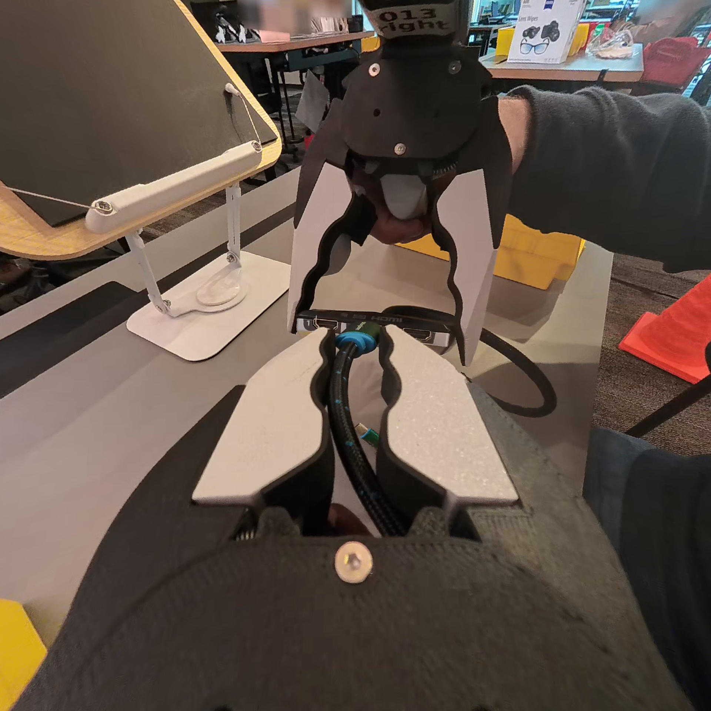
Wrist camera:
viewer distance to the surface at [40, 97]: 0.25 meters.
Euclidean the surface at [0, 541]–the surface at [384, 146]: 0.42 meters.
farther one between the surface at [357, 523] and the surface at [384, 146]: The surface at [357, 523].
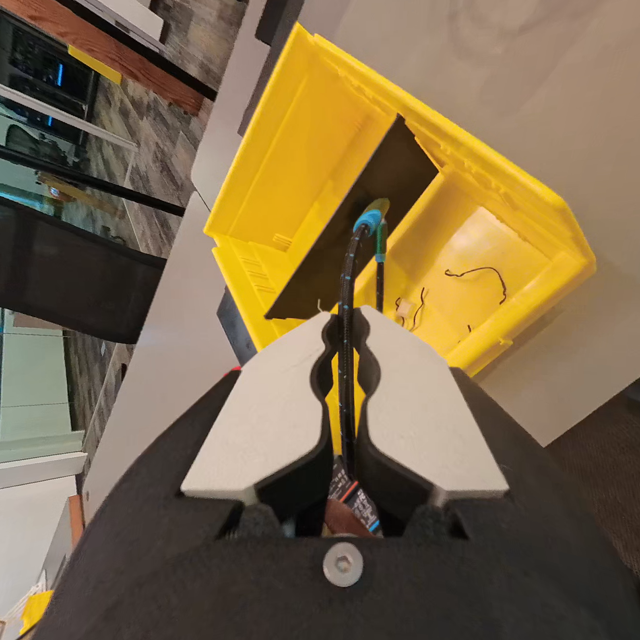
viewer distance to the surface at [204, 257]: 0.65 meters.
Euclidean the surface at [633, 304]–the surface at [547, 202]: 0.11 meters.
farther one between the surface at [164, 343] and the surface at [547, 202]: The surface at [164, 343].
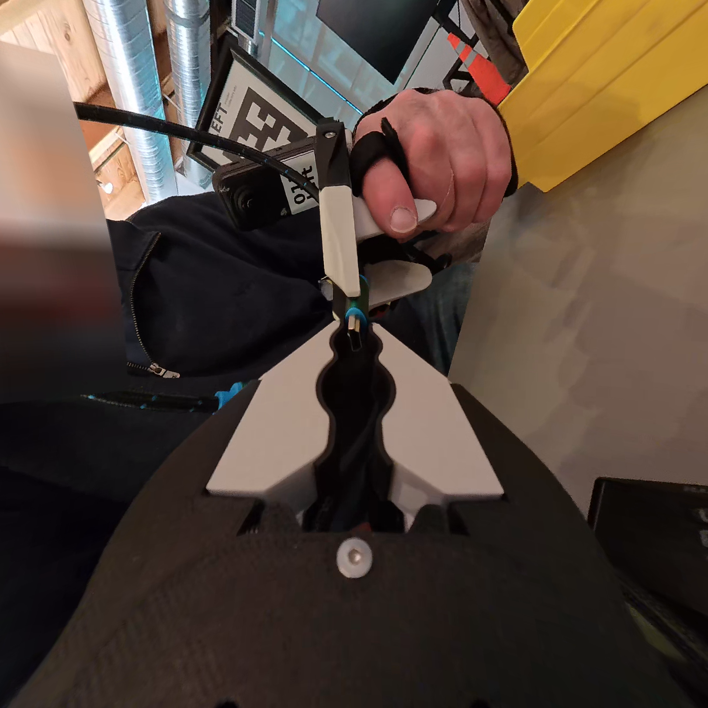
viewer distance to the surface at [691, 245]: 0.17 meters.
Euclidean the surface at [560, 314]–the surface at [321, 82]: 6.19 meters.
farther one between the surface at [620, 468] and the surface at [321, 82]: The surface at [321, 82].
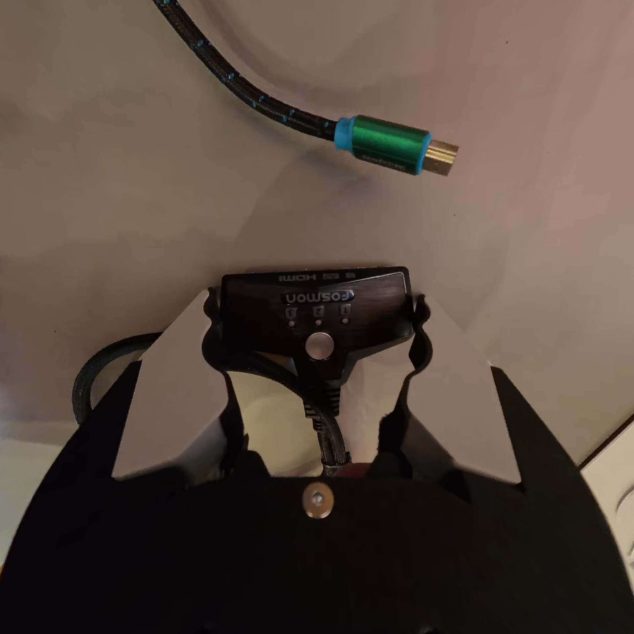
viewer distance to the surface at [153, 347]: 0.09 meters.
Euclidean the surface at [336, 439]–the surface at [37, 454]: 0.22 meters.
farther one between the surface at [549, 438] and the surface at [32, 115]: The surface at [32, 115].
